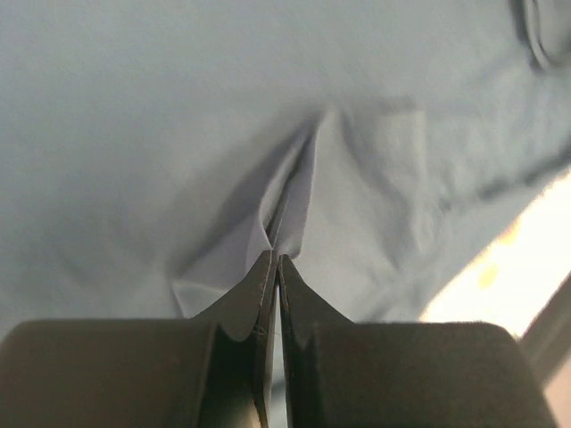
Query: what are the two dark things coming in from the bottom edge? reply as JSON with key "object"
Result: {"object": "gripper fingers"}
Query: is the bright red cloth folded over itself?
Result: It's folded, but blue-grey, not red.
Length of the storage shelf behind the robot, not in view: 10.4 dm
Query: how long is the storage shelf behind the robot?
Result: The storage shelf is 10.4 dm long.
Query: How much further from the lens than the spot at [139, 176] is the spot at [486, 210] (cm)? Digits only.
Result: 11.2
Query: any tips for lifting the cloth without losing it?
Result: Pinch a raised fold firmly and lift slowly so the fabric doesn't slip out.
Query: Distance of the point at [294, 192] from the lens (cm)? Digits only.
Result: 21.8
